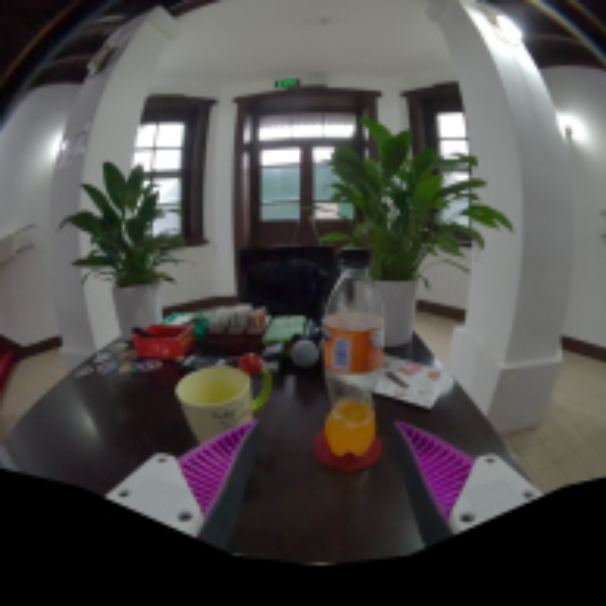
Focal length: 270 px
Question: At what distance from the camera does point (104,432) appear?
Answer: 12.5 inches or so.

Question: Is point (310,357) nearer the camera than point (342,110) is?
Answer: Yes

Question: Camera distance of point (485,154)?
Answer: It's 40.4 inches away.

Question: How far away from the viewer does point (248,513) sit?
Answer: It's roughly 8.8 inches from the lens.

Question: Calculate the distance from point (104,432) to point (148,220).
Answer: 23.8 inches

Question: What's the camera's distance to point (148,220)?
Answer: I'd estimate 27.2 inches.

Question: What's the camera's distance to point (220,135)?
Answer: 124.5 inches or so.

